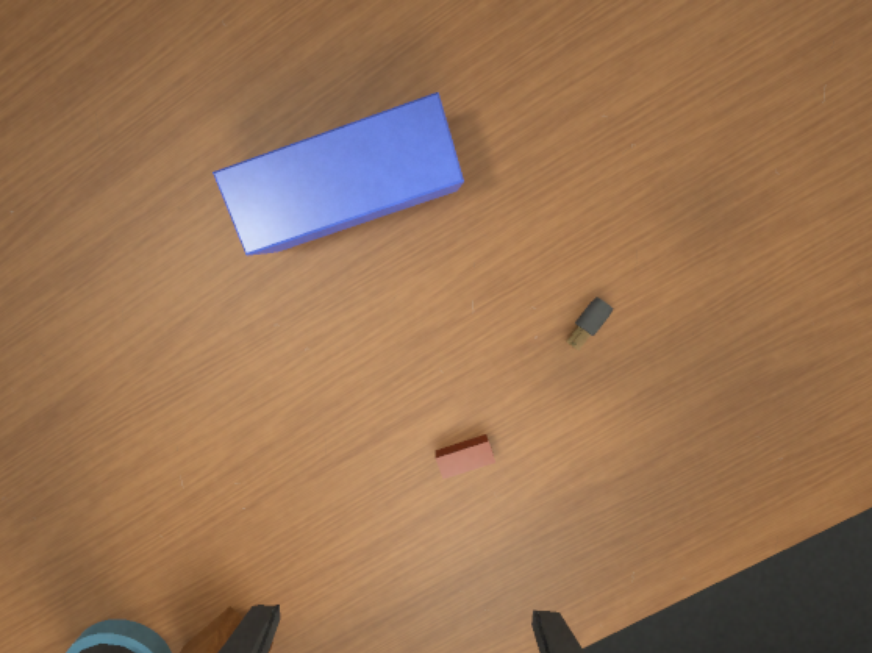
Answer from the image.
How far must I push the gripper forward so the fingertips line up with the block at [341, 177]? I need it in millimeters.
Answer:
207mm.
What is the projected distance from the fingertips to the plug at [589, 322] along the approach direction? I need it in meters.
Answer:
0.26m.
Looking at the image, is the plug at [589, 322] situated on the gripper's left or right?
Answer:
Right.
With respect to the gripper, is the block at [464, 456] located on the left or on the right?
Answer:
Right.
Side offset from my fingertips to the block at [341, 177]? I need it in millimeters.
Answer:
41mm to the left.
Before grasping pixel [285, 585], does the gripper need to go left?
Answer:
Yep.
